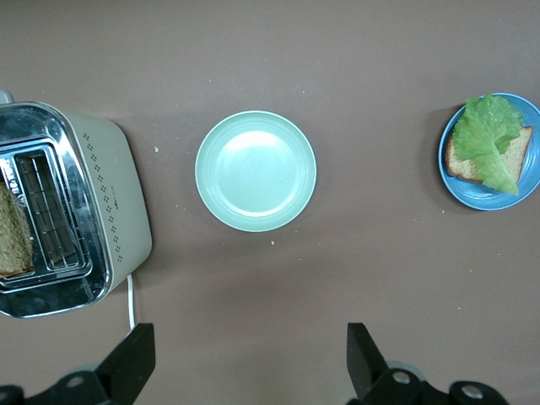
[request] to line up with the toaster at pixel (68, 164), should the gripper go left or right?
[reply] Left
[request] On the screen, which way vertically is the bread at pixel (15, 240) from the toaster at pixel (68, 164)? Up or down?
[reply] Down
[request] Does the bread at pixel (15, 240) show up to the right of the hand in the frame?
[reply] No
